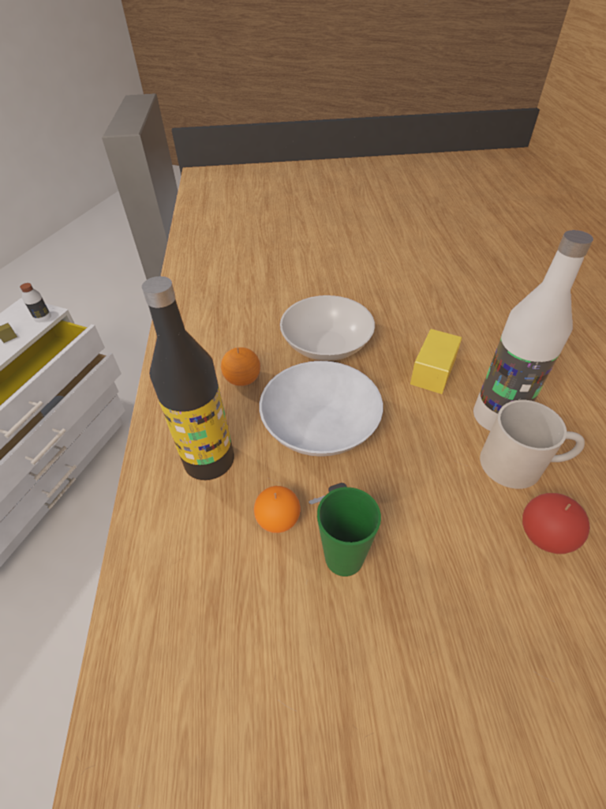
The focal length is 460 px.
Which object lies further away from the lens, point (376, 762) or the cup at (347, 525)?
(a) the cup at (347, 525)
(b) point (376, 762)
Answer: a
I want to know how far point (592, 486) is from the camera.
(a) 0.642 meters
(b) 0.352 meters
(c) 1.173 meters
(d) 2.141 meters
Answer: a
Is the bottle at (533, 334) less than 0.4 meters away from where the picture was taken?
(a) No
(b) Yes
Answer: a
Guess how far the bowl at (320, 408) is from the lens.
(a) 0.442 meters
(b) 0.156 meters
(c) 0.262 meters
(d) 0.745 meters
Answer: d
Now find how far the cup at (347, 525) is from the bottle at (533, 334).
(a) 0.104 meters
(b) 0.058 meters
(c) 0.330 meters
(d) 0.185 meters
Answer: c
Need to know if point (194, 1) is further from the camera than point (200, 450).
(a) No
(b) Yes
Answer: b
